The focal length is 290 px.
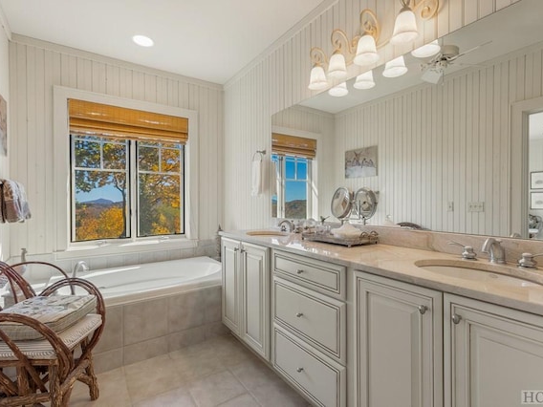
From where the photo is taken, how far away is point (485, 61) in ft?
4.30

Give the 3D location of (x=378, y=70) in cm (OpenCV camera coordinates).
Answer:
(66, -82, 175)

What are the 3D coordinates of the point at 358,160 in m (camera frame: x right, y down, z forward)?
(0.58, -0.29, 1.91)

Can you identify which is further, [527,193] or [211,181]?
[211,181]

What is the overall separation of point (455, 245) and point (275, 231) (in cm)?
145

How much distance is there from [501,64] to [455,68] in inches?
8.0

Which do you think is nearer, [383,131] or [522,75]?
[522,75]

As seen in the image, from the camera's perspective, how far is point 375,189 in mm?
1823

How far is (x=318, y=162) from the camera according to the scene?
219cm

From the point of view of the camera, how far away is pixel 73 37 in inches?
102

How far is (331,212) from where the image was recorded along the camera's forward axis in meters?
2.12

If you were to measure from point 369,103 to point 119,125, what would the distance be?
2.53 metres

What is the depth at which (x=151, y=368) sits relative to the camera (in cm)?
213

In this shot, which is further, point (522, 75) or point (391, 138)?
point (391, 138)

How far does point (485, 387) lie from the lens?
33.8 inches

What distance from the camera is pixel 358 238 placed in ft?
5.59

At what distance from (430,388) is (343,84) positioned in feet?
5.81

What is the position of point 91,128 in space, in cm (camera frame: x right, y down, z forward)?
(-180, -75, 292)

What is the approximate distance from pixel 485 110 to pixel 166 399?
235 centimetres

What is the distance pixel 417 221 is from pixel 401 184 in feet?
0.75

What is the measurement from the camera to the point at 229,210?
3533 millimetres

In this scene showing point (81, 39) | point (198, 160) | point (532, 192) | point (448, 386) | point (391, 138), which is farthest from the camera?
point (198, 160)

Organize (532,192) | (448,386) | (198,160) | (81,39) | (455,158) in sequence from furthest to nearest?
1. (198,160)
2. (81,39)
3. (455,158)
4. (532,192)
5. (448,386)
